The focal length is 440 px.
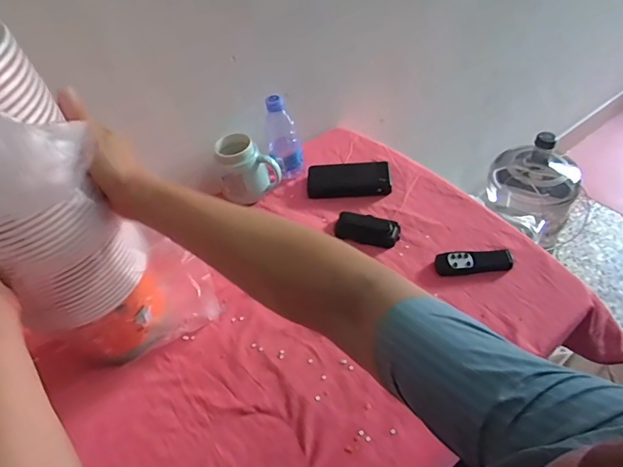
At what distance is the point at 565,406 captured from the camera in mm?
267

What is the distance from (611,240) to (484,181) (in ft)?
2.365

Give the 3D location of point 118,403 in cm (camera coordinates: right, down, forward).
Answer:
(-26.0, 23.0, 60.2)

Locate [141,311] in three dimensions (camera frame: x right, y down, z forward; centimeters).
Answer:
(-23.3, 10.7, 60.7)

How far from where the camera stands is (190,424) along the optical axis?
57.6 cm

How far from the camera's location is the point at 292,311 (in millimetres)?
424

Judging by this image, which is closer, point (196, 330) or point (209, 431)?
point (209, 431)

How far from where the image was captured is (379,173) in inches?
32.70

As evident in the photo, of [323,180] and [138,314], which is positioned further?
[323,180]

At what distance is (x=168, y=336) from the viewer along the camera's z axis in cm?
65.7

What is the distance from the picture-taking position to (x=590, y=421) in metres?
0.249

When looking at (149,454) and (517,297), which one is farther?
(517,297)

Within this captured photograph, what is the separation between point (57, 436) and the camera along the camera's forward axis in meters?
0.374

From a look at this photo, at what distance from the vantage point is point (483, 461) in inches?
11.40

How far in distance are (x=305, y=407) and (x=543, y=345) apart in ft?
1.088

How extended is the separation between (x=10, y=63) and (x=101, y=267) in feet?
0.721

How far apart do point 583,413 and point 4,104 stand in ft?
1.562

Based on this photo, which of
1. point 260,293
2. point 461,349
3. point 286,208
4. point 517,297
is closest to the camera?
point 461,349

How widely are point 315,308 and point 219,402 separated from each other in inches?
10.72

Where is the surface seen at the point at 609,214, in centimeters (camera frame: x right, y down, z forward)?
(127.6, -8.1, 185.3)

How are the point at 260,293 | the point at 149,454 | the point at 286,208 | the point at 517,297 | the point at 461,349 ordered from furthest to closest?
the point at 286,208
the point at 517,297
the point at 149,454
the point at 260,293
the point at 461,349

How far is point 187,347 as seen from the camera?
2.136ft

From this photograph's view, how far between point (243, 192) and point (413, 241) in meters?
0.318
